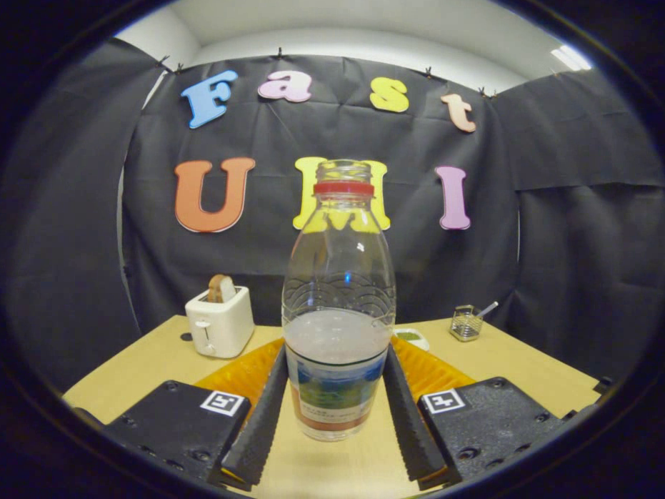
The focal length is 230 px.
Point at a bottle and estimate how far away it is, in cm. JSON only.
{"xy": [341, 282], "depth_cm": 9.8}
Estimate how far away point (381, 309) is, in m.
0.10
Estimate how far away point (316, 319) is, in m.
0.10
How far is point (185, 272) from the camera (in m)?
0.70
